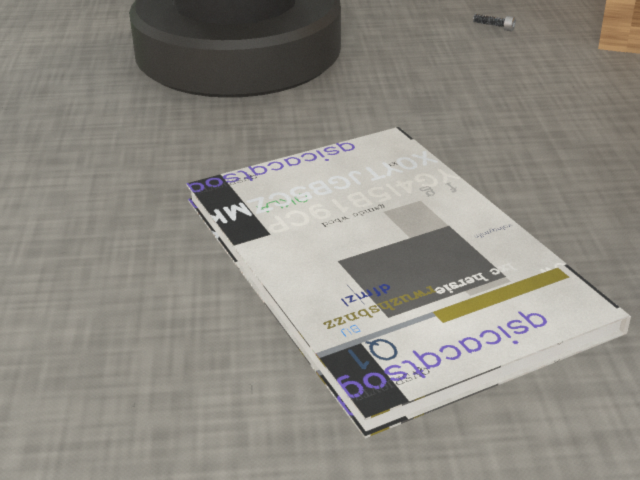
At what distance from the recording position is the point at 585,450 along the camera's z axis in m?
0.33

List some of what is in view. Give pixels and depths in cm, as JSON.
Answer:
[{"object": "book", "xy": [399, 276], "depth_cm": 39.0}]

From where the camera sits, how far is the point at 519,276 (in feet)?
1.28

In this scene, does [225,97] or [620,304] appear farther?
[225,97]

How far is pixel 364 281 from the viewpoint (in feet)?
1.27

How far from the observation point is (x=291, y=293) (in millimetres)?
382

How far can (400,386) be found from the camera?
1.108ft

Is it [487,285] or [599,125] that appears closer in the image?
[487,285]

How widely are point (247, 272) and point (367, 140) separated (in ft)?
0.37

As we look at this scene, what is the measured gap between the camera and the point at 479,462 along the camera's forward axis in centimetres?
32.1

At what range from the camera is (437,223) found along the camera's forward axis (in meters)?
0.42

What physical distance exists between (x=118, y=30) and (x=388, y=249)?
0.31m

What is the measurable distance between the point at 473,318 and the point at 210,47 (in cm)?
24.0

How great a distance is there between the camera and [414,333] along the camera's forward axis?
361 mm

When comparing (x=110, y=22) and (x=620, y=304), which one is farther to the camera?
(x=110, y=22)

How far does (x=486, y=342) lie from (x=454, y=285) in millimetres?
36

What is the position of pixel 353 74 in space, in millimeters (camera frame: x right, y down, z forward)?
(20, -99, 568)

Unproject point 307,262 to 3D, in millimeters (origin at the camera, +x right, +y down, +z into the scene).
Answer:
(-5, 9, 398)
